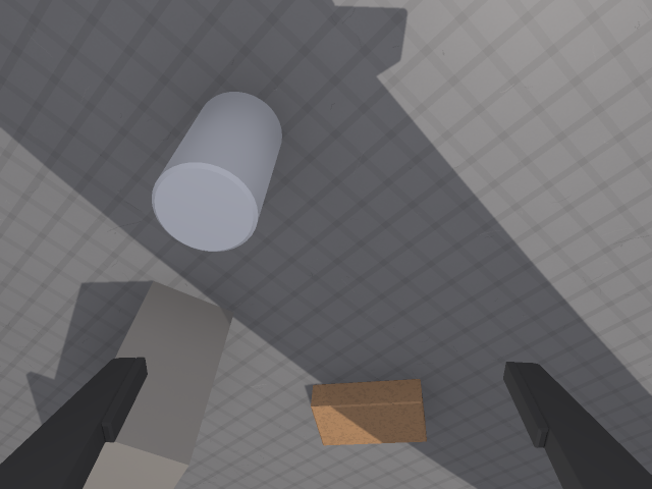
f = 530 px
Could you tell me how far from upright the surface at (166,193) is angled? 90°
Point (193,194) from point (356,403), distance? 18 cm
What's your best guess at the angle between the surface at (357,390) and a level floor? 90°
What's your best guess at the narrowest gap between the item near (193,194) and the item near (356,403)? 15 cm
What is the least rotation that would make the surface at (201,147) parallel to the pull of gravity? 0°
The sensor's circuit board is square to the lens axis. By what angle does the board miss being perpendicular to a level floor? 52°
